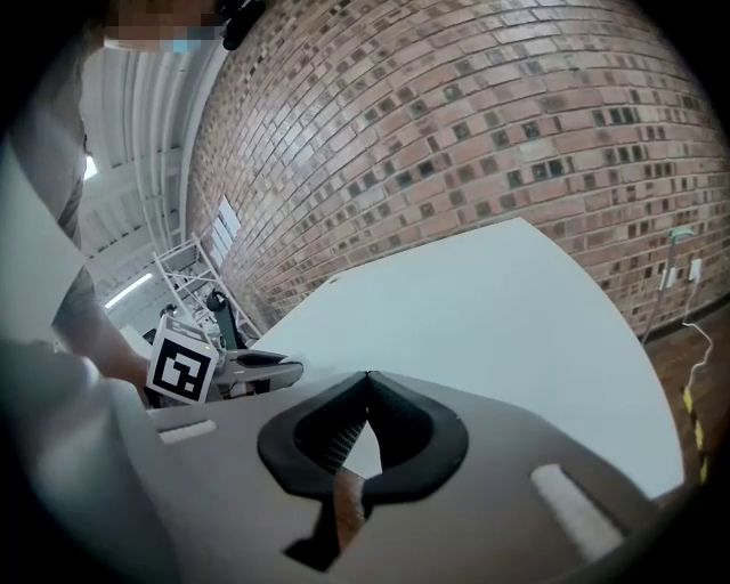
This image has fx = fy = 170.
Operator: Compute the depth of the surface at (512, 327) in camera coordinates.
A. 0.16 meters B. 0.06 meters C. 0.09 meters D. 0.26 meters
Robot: A
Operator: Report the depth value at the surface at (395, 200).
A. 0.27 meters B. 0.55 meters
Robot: B
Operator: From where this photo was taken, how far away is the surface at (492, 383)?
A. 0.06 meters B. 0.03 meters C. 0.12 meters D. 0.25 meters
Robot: C
